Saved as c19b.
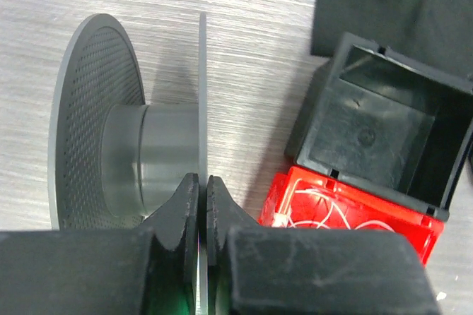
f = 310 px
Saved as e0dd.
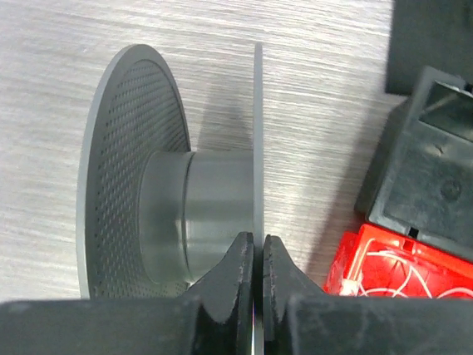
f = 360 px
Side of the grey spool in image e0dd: left.
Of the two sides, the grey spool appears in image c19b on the left.
